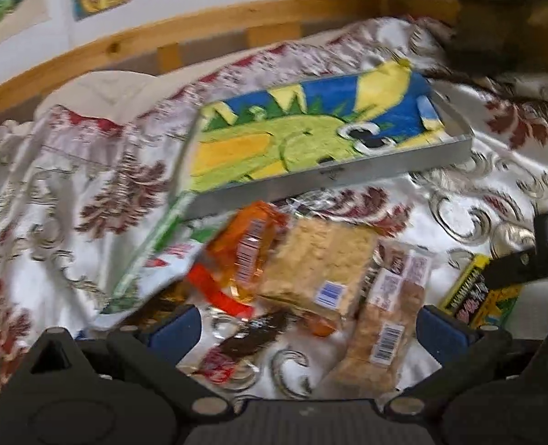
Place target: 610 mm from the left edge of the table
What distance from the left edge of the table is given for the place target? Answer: 610 mm
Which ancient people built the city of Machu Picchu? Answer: The Inca
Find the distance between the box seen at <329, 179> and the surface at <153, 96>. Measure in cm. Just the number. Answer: 40.0
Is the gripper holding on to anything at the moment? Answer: No, the gripper doesn't appear to be holding anything.
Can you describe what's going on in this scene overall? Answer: Several packaged items in shiny, colorful or clear wrappers are lying on a white fabric with a dark red and grey ornate pattern. Behind them is a shallow grey container with a bright blue, yellow and green cartoon-like picture. Dark gripper parts with blue pads show at the bottom of the view.
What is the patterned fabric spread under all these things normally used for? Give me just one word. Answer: Covering
